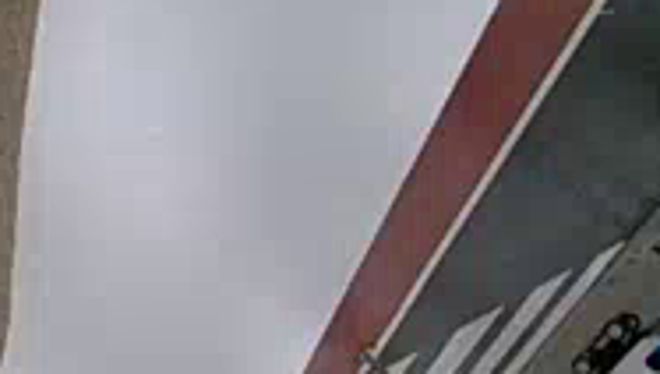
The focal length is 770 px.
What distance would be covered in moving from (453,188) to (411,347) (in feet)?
4.083

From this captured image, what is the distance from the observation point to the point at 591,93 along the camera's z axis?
3537 mm

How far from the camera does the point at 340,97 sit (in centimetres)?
49.1

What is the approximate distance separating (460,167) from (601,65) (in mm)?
743

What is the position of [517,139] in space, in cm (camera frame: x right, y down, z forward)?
(72.6, -18.9, 327.9)

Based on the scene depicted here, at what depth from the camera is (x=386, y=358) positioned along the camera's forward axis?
398.4cm

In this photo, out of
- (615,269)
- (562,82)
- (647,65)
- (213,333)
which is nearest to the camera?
(213,333)

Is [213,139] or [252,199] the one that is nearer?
[213,139]

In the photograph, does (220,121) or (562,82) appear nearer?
(220,121)

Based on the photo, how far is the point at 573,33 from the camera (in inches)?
115.32

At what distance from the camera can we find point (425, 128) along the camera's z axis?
0.611 metres

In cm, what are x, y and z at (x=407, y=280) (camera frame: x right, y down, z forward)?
(32.4, 41.4, 349.4)

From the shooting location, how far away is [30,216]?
1.172 feet

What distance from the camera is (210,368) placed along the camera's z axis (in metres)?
0.618

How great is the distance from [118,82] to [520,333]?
5646 mm

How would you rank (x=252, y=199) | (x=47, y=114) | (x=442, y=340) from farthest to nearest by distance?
(x=442, y=340) → (x=252, y=199) → (x=47, y=114)

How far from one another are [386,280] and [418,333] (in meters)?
0.698

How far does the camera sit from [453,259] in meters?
3.700

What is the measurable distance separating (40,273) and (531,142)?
3.209 meters

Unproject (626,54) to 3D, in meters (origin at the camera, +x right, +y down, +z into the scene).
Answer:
(1.223, -0.558, 3.549)

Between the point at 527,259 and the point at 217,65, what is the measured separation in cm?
434.7

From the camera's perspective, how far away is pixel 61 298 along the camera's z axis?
1.371 feet
